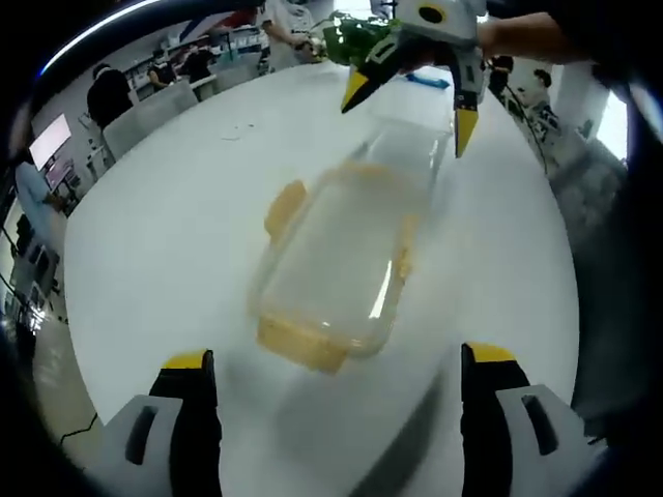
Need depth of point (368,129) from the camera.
33 centimetres

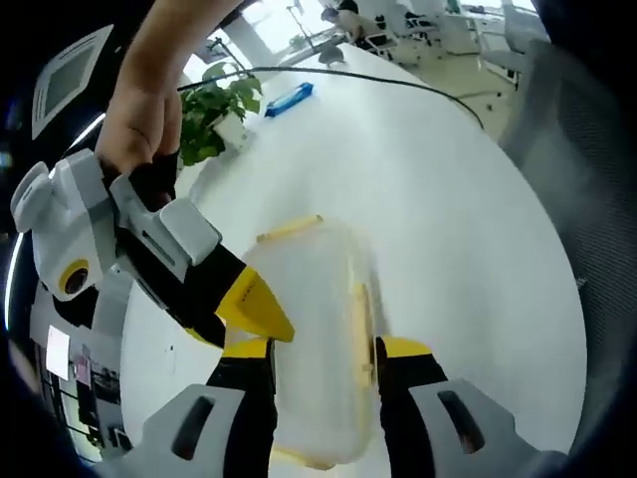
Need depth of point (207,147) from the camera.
50 centimetres

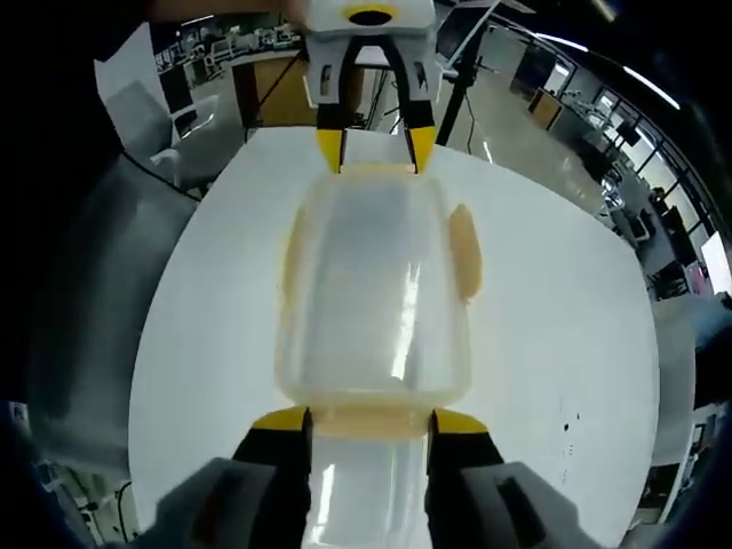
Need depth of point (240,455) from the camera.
6 centimetres

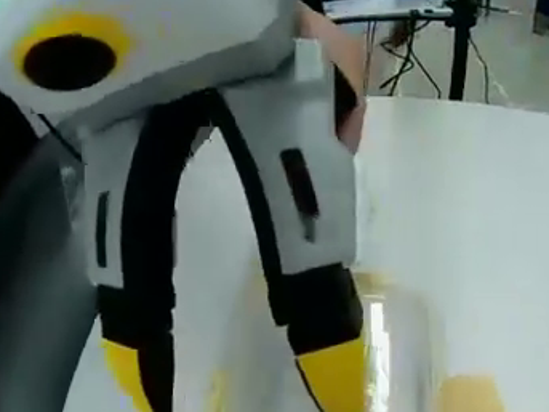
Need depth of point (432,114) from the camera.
47 centimetres

